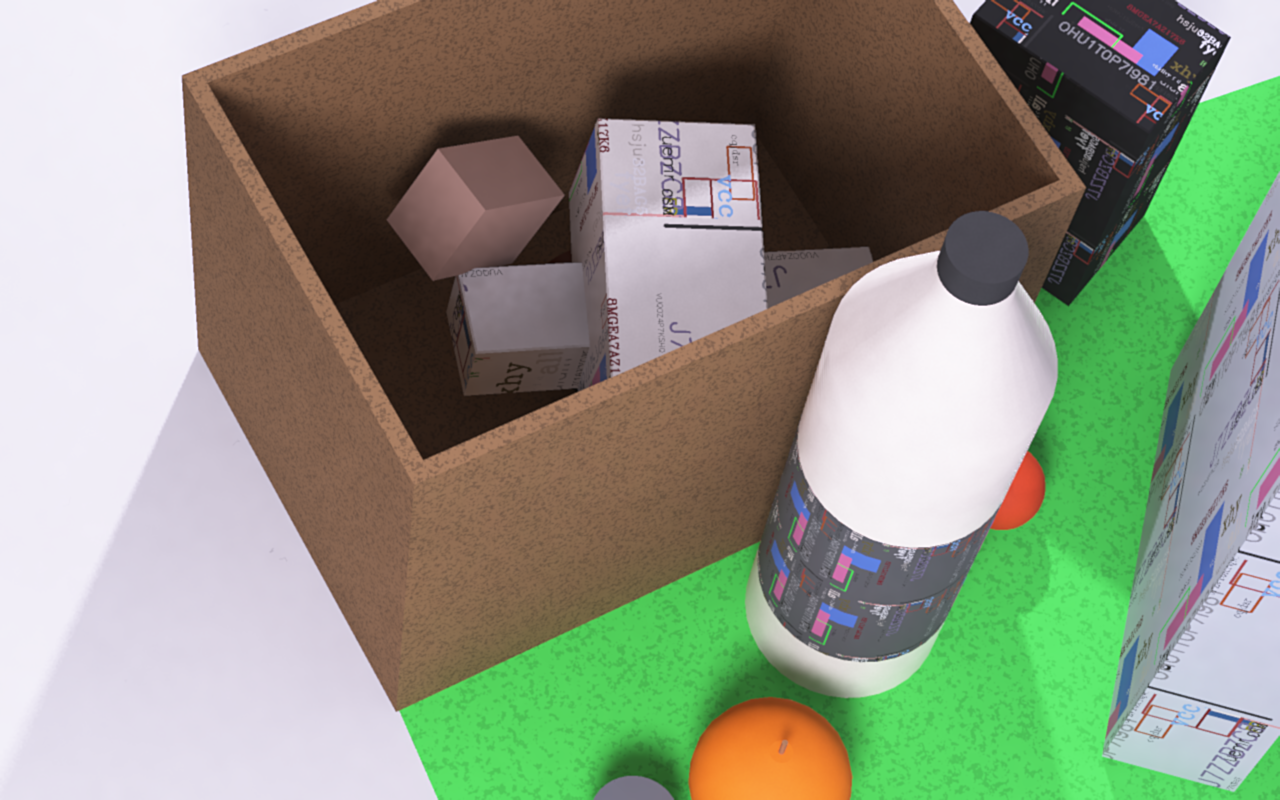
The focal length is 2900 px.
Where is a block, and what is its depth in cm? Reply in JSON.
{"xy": [475, 206], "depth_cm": 121.4}
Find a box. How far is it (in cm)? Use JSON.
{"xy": [665, 237], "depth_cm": 122.0}
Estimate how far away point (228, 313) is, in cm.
123.5
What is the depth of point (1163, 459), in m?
1.33
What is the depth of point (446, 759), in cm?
124.5
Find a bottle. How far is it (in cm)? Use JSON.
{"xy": [901, 461], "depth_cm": 108.4}
